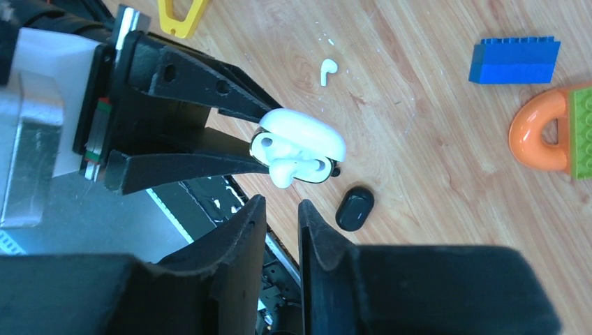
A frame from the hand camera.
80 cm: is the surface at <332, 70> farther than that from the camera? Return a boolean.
False
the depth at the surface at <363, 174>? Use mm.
395 mm from the camera.
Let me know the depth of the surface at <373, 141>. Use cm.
About 37.6 cm.
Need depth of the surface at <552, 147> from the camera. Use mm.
Estimated at 330 mm.
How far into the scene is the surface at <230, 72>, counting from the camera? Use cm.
Close to 19.1 cm.
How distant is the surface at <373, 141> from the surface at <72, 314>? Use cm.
Best guess: 37.0 cm.
